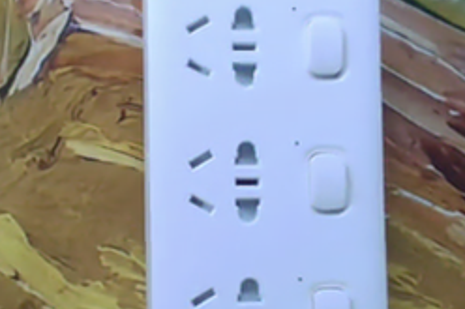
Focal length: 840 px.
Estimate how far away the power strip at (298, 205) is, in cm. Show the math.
Physical size ≈ 7.2 cm
Edge pixels: (148, 208), (382, 204)
Size in the image = √((382 - 148)² + (208 - 204)²) = 234 px
Depth = focal length · physical size / size in the image = 840 · 7.2 / 234 = 25.8 cm
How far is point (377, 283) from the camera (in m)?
0.261
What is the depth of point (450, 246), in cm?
29.2
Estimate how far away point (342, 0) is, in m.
0.263
